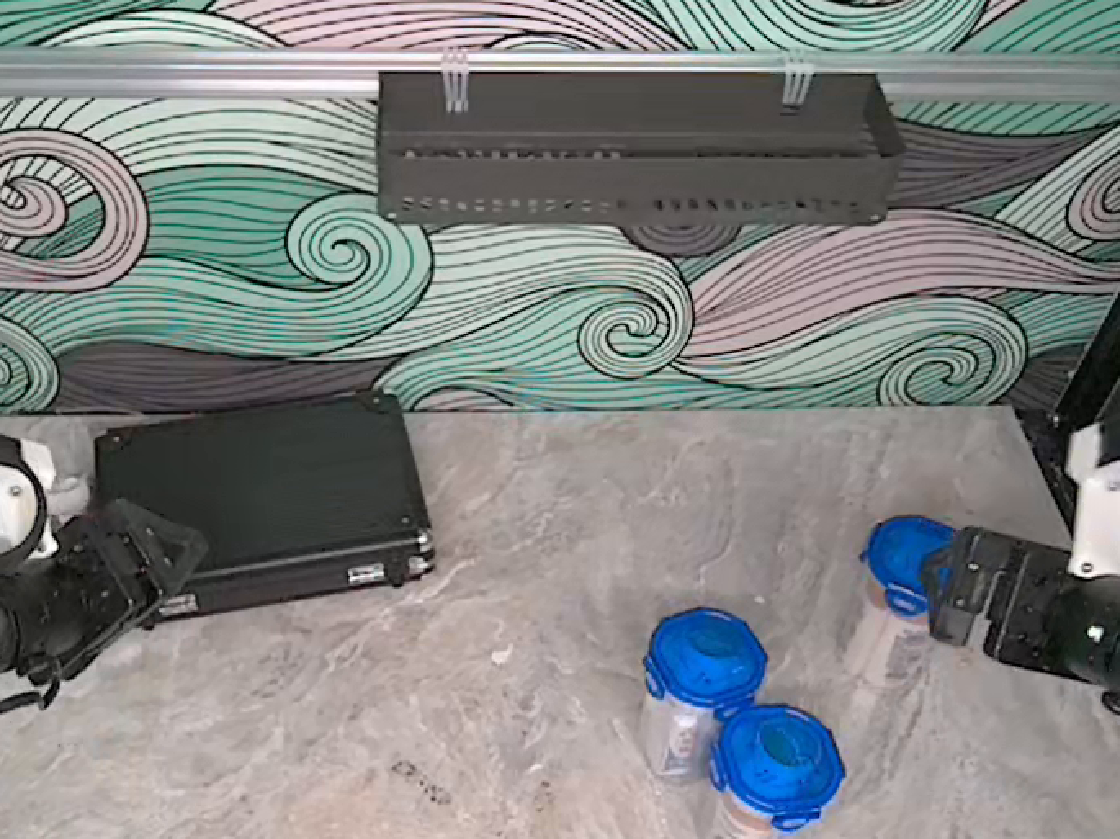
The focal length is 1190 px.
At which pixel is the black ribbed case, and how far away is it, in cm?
(306, 498), 113.4 cm
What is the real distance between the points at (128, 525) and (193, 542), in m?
0.066
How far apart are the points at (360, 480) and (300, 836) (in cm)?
33.4
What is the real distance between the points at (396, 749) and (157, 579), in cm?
36.1
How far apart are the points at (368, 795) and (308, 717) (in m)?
0.091
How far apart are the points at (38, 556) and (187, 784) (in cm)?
34.9
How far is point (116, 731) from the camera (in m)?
0.998
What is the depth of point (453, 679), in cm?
103.6
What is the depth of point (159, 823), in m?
0.951
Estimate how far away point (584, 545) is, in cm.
114.0
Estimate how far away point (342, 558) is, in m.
1.037
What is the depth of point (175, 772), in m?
0.980
